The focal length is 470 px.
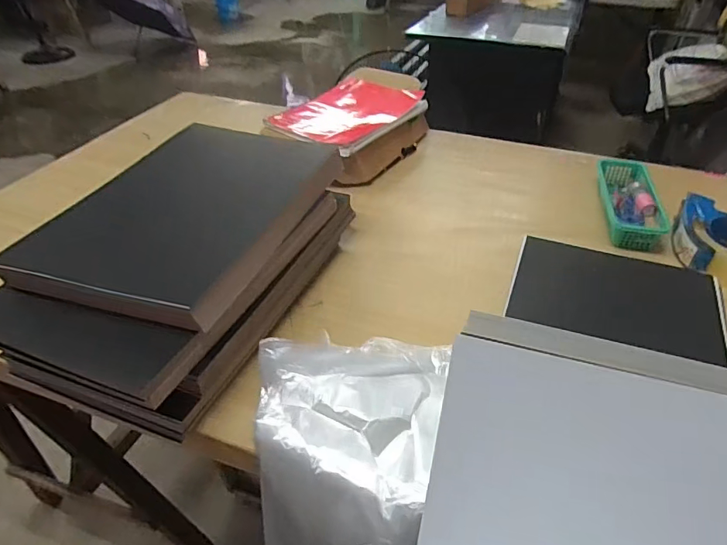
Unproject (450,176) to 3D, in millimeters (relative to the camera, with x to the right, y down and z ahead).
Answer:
(181, -197, 956)

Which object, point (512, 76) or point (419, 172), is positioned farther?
point (512, 76)

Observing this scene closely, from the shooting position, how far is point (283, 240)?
61.7cm

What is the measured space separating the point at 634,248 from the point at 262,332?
59.8cm

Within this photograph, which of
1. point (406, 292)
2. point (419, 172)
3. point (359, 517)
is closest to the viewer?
point (359, 517)

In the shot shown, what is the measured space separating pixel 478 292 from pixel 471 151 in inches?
19.39

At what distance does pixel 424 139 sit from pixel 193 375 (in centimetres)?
78.9

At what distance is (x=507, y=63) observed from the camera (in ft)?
8.054

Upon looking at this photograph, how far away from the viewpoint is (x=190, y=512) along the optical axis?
4.482 ft

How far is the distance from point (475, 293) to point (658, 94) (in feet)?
7.755

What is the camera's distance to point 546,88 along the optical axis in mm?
2436

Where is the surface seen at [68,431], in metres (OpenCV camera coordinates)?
(-0.719, 0.390, 1.211)

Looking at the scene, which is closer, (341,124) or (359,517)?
(359,517)

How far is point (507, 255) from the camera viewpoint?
2.407ft

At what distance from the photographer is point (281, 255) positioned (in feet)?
2.011

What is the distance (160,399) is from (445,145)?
32.76 inches

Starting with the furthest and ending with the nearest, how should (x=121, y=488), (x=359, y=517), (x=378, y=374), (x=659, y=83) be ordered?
(x=659, y=83) > (x=121, y=488) > (x=378, y=374) > (x=359, y=517)

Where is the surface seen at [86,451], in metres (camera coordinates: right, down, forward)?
(-0.679, 0.442, 1.215)

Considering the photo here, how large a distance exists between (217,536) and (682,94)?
2.747m

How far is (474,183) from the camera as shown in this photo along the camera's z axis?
931 millimetres

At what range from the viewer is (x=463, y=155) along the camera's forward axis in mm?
1031

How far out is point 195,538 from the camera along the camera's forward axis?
129.6 cm

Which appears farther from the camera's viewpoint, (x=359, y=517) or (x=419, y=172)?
(x=419, y=172)
